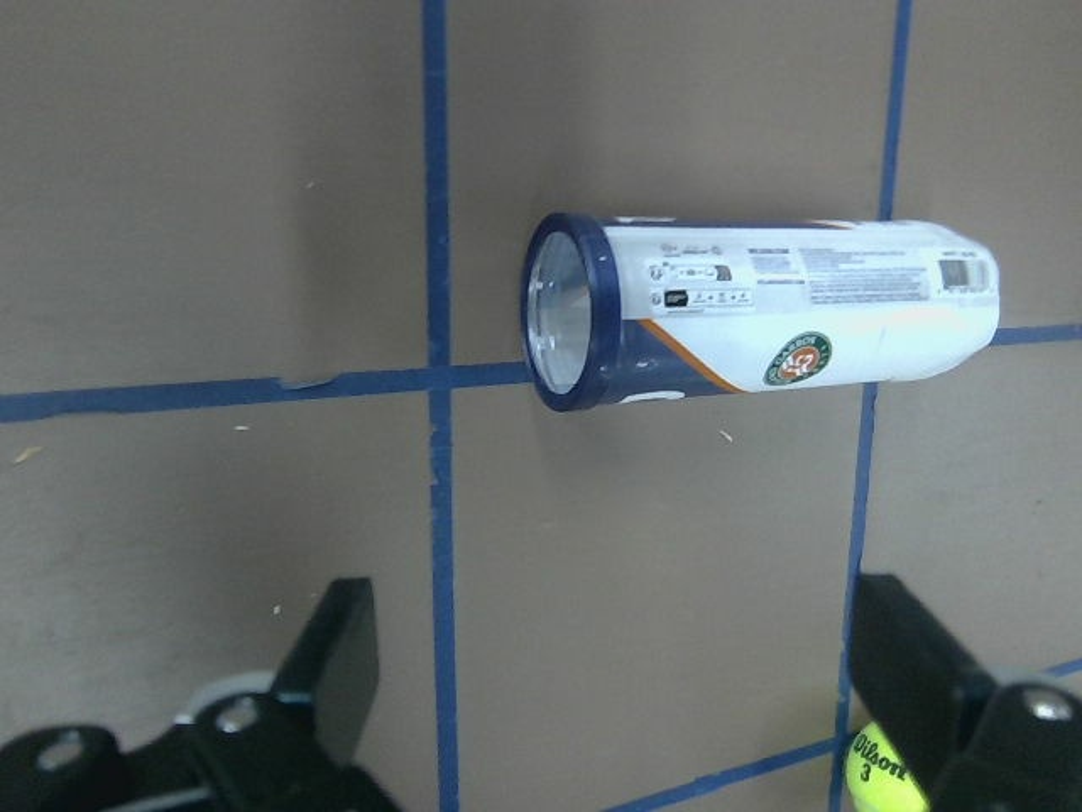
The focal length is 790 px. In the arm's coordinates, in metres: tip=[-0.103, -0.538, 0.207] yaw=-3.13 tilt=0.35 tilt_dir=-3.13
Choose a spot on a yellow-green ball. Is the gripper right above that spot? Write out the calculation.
Yellow-green ball: at (881, 782)
Spot straight below the gripper: (435, 407)
Offset right in the image: about 0.230 m
Offset up in the image: about -0.226 m
Image right, in the arm's axes = (cos(yaw), sin(yaw)) = (cos(-3.13), sin(-3.13)) = (-1.000, -0.012)
Image up, in the arm's axes = (-sin(yaw), cos(yaw)) = (0.012, -1.000)
Move = offset right * image right + offset up * image up = 0.230 * (-1.000, -0.012) + (-0.226) * (0.012, -1.000) = (-0.233, 0.223) m
Target = tip + move = (-0.103, -0.538) + (-0.233, 0.223) = (-0.336, -0.315) m
Length of the move = sqrt((-0.233)^2 + 0.223^2) = 0.323 m
Lined up (within 0.02 m)? 0.323 >= 0.02, so no
